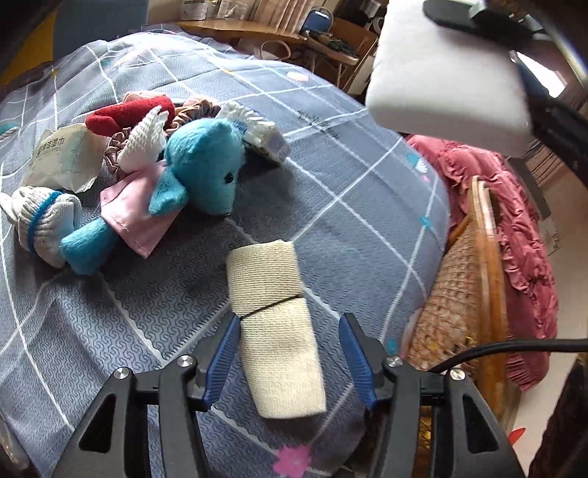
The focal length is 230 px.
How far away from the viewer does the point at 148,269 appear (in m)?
0.136

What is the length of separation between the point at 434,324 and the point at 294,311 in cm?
14.1

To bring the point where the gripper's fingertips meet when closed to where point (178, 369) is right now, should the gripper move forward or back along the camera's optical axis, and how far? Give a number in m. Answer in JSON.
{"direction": "back", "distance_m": 0.062}

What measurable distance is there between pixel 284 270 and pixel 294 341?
40mm

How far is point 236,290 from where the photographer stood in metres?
0.129

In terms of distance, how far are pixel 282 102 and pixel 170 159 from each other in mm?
265

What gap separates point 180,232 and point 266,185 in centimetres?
9.0

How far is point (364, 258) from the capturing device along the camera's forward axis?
202 mm

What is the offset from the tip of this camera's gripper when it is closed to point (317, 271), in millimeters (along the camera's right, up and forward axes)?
(23, 23, 48)

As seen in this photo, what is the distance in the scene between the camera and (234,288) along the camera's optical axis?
0.131 meters

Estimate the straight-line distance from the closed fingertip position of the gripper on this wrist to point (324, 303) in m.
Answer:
0.046

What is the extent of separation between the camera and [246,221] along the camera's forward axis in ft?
0.588

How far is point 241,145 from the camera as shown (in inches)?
5.66

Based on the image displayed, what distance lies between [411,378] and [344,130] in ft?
1.165

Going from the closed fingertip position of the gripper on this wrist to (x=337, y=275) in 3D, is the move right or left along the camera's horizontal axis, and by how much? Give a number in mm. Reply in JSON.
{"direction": "right", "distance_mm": 41}

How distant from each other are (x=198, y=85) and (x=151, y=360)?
1.217 ft

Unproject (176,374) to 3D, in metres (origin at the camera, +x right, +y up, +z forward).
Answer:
(-0.040, -0.042, 0.065)

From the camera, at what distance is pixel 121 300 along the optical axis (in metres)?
0.120

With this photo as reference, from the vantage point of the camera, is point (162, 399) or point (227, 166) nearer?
point (162, 399)

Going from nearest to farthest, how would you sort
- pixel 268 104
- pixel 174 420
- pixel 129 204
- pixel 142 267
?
pixel 174 420
pixel 129 204
pixel 142 267
pixel 268 104

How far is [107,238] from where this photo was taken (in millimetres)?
105

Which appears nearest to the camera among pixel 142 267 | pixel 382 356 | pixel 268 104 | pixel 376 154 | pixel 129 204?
pixel 382 356

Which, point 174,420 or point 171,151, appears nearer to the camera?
point 174,420

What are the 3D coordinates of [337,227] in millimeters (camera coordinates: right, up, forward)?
(46, 28, 208)

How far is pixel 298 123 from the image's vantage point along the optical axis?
0.922ft

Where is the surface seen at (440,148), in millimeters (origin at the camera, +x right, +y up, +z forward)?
(652, 465, 727)
